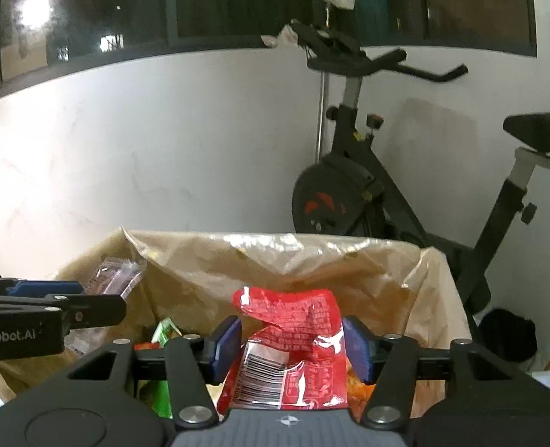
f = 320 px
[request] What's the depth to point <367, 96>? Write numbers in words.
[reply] One hundred seventeen centimetres
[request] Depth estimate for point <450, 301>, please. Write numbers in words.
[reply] Fifteen centimetres
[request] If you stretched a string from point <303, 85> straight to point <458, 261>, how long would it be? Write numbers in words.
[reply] Ninety-two centimetres
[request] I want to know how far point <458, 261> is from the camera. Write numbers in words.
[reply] Seventy-nine centimetres
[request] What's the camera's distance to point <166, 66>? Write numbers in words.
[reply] Ninety-three centimetres
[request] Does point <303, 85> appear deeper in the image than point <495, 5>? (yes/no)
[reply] Yes
